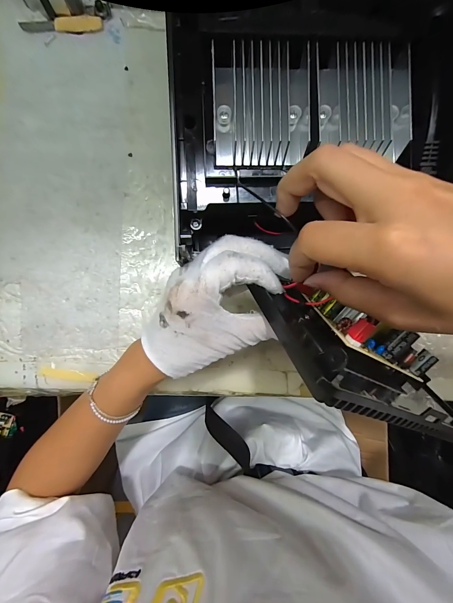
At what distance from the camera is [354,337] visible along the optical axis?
0.183 m

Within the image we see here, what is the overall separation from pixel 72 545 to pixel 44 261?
264 mm

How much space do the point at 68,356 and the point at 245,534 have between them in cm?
23.6

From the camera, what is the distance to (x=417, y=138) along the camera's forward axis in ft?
0.684

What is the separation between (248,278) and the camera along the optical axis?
19.0 centimetres

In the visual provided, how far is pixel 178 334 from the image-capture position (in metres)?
0.204

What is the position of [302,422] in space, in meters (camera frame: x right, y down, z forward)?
(0.120, 0.190, 0.456)

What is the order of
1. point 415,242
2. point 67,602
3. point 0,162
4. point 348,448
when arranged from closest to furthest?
1. point 415,242
2. point 67,602
3. point 0,162
4. point 348,448

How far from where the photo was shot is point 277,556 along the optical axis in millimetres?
220

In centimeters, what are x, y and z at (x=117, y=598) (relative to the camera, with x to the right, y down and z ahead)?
(-7.4, 20.2, 19.7)

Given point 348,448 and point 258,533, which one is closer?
point 258,533

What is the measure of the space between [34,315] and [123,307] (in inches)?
3.64

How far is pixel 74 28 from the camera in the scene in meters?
0.300

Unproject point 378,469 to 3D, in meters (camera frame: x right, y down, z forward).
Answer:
(0.310, 0.344, 0.592)

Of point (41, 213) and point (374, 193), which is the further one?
point (41, 213)

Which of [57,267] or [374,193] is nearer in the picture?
[374,193]

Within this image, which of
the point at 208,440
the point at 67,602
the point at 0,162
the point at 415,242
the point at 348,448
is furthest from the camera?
the point at 348,448

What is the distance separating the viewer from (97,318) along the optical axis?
308 millimetres

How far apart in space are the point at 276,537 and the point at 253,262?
8.78 inches

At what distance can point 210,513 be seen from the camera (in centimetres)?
25.6

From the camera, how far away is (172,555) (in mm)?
223

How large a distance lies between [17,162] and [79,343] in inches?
7.93

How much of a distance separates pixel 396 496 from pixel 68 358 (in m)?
0.367
